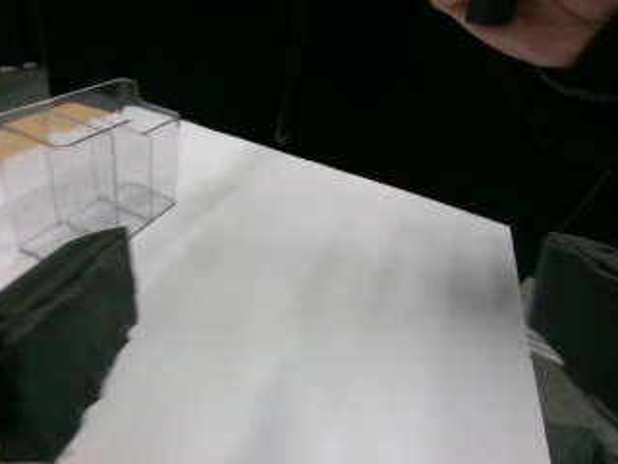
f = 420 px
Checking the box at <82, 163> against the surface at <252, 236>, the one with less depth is the box at <82, 163>.
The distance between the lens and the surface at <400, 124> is 89 cm.
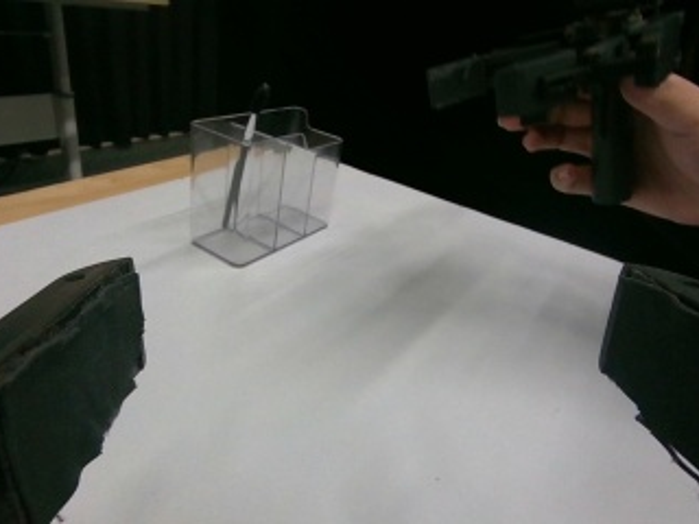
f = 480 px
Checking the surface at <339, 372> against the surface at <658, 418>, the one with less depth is the surface at <658, 418>.
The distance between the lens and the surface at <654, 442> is 29 cm.
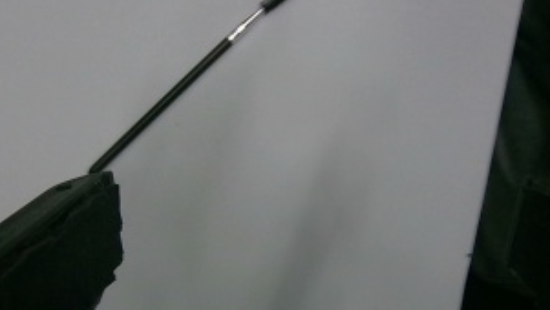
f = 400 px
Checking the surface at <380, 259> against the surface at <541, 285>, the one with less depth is the surface at <541, 285>.
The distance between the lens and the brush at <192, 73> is 24 cm.
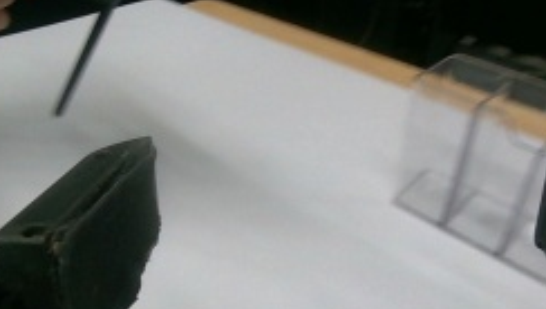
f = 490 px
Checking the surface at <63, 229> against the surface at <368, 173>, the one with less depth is the surface at <63, 229>.
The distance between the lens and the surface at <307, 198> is 36 cm.
